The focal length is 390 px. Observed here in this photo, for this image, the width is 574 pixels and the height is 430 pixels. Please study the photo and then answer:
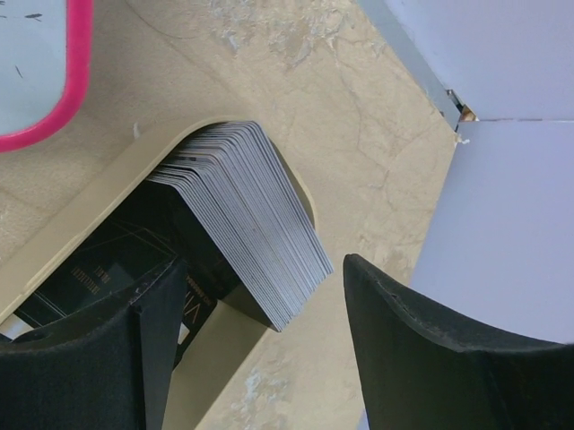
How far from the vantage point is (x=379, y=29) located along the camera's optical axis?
0.288 m

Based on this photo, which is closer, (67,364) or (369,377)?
(67,364)

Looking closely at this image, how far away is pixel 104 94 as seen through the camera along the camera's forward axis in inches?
6.28

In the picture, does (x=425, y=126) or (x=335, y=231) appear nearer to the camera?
(x=335, y=231)

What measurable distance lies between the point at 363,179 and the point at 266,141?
0.159 meters

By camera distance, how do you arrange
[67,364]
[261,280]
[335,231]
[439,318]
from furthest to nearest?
[335,231]
[261,280]
[439,318]
[67,364]

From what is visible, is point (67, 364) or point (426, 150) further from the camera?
point (426, 150)

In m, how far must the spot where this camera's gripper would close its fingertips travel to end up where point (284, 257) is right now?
0.017

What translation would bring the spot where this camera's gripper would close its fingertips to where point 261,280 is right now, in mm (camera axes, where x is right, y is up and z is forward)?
(-2, -9, 8)

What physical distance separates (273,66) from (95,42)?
0.311 ft

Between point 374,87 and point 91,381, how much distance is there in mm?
266

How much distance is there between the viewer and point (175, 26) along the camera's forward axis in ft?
0.576

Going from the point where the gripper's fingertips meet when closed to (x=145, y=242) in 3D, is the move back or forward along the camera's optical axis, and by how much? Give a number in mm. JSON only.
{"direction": "forward", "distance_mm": 24}

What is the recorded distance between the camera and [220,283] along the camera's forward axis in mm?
207

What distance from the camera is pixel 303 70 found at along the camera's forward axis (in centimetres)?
23.3

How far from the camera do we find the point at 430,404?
0.070 m

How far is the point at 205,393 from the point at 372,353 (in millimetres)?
103

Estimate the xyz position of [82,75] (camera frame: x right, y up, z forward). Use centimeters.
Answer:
(-5.5, 3.8, 10.2)

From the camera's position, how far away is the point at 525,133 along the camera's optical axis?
0.389 metres

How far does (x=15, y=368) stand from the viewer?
0.046 m

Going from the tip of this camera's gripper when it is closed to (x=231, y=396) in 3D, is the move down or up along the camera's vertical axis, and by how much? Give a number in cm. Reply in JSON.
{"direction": "down", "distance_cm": 9.6}

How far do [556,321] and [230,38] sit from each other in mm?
313

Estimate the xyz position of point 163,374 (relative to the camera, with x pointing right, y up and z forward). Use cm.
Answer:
(-3.6, -4.7, 11.1)

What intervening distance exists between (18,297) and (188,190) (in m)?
0.061

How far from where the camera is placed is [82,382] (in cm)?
6.3

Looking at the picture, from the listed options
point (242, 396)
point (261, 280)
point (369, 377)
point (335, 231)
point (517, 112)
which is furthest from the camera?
point (517, 112)

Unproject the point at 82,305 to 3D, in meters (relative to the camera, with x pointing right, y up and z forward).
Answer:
(-0.084, -0.037, 0.155)
